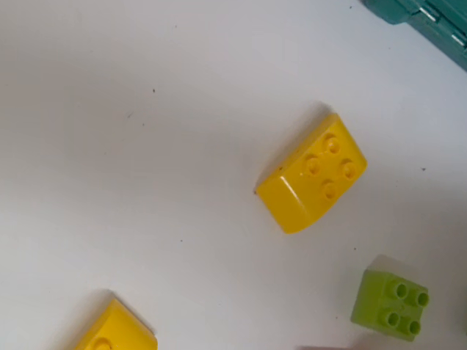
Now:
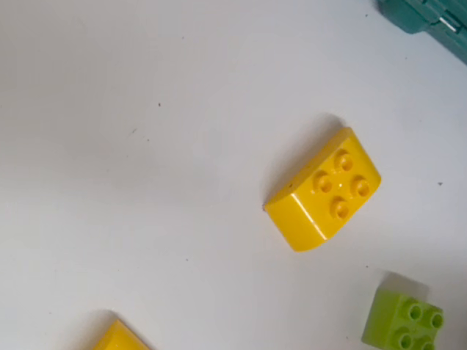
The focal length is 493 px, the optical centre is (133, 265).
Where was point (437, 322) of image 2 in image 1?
[422, 300]
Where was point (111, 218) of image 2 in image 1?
[108, 199]
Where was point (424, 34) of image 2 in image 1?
[405, 24]
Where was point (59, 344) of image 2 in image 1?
[59, 322]
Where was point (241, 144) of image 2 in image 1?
[233, 129]
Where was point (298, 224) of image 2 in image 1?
[287, 205]
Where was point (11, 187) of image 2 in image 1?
[11, 169]
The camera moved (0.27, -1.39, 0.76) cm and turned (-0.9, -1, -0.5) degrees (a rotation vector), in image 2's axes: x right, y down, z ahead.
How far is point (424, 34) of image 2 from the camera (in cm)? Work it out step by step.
In image 1: (405, 24)
Lens distortion: small, but non-square pixels can throw off triangulation
Depth ≈ 28.2 cm
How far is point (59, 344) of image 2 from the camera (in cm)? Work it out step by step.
In image 1: (59, 322)
Lens distortion: small, but non-square pixels can throw off triangulation
Depth ≈ 24.4 cm
